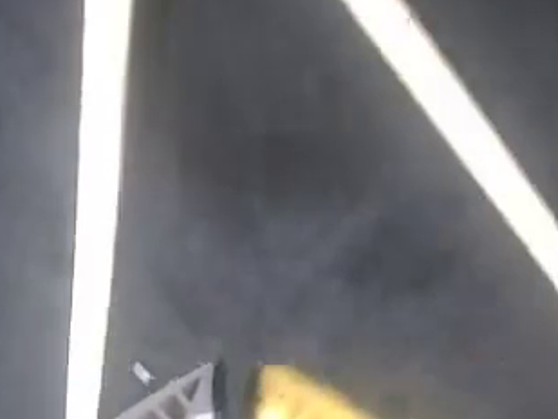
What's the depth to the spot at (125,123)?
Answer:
Depth: 0.139 m.
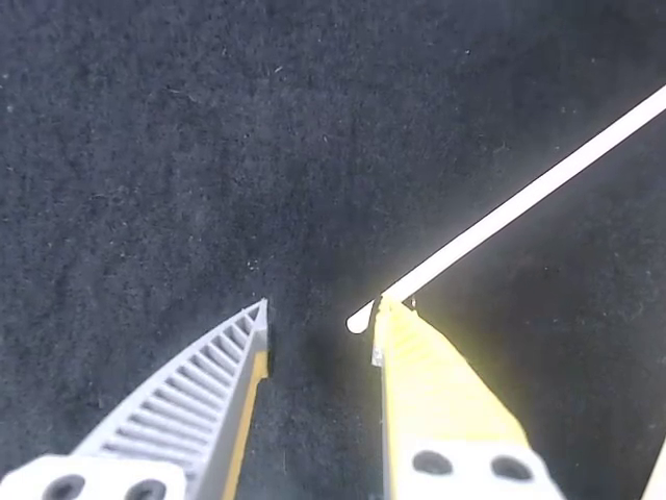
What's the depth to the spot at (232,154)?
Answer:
Depth: 0.146 m.
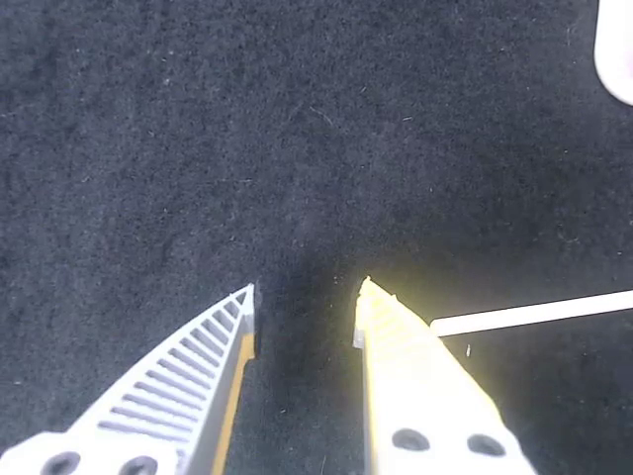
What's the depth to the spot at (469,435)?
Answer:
Depth: 0.076 m.
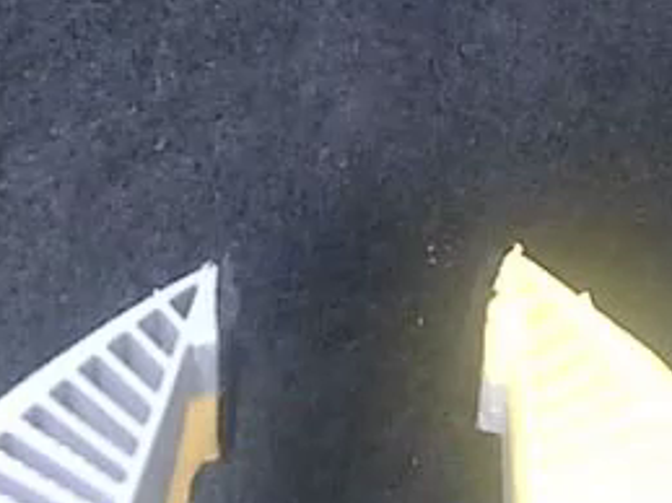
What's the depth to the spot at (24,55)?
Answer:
Depth: 0.148 m.
